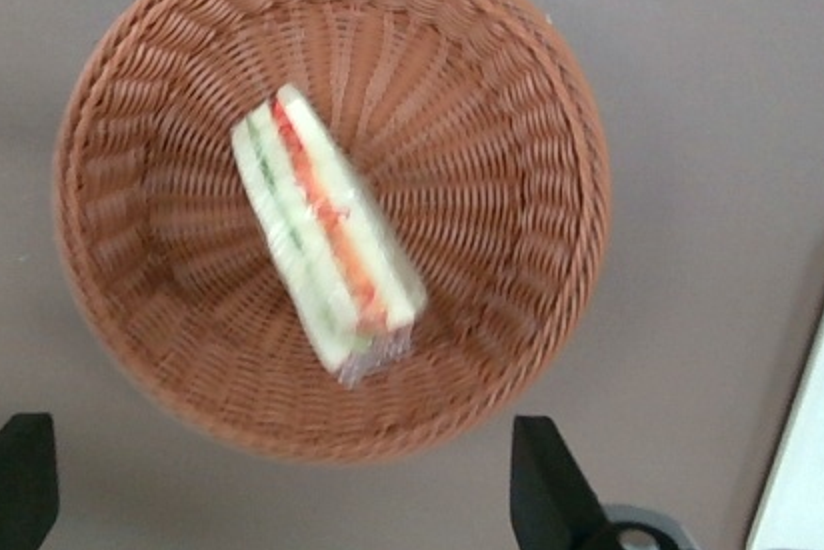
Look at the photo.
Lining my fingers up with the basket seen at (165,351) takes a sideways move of 9 cm left.
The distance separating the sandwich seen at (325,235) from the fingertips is 20 cm.
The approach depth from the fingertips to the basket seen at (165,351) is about 27 cm.
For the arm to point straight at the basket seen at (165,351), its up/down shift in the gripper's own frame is 9 cm down.
